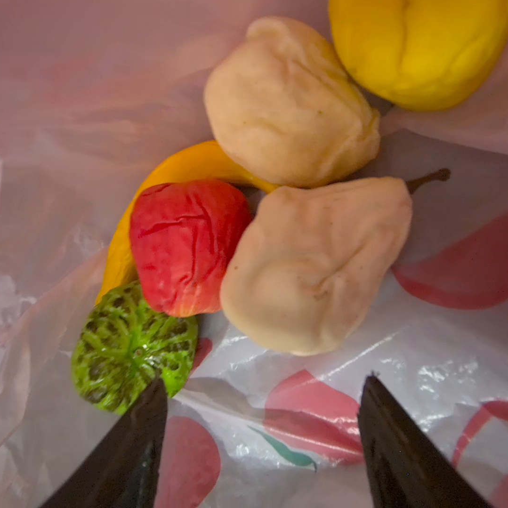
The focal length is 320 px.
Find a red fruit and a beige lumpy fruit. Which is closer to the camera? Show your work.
Red fruit: pixel (188, 218), depth ≈ 15.4 cm
Beige lumpy fruit: pixel (323, 238), depth ≈ 12.5 cm
Comparison: 12.5 < 15.4
Closer to the camera: beige lumpy fruit
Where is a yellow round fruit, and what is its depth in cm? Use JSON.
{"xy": [423, 3], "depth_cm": 11.6}
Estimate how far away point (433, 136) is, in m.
0.150
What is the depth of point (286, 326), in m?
0.124
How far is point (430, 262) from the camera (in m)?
0.146
